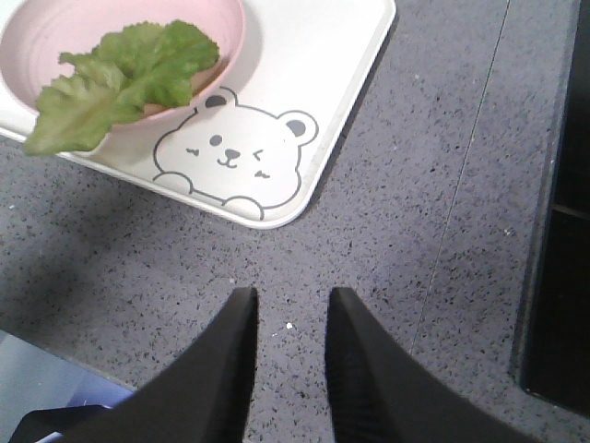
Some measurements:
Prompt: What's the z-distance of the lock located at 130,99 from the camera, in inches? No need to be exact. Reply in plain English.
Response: I can't see the lock here.

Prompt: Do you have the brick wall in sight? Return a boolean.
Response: False

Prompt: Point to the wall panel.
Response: I'd need a view that shows the wall panel, and this one doesn't.

Prompt: Can you tell how far the point at 253,155 is from the camera, in inches? No need to be exact. Reply in plain English.
Response: Approximately 13 inches.

Prompt: How far is the point at 411,224 from where the picture was taken, in inches? No need to be exact. Reply in plain English.
Response: It's 12 inches away.

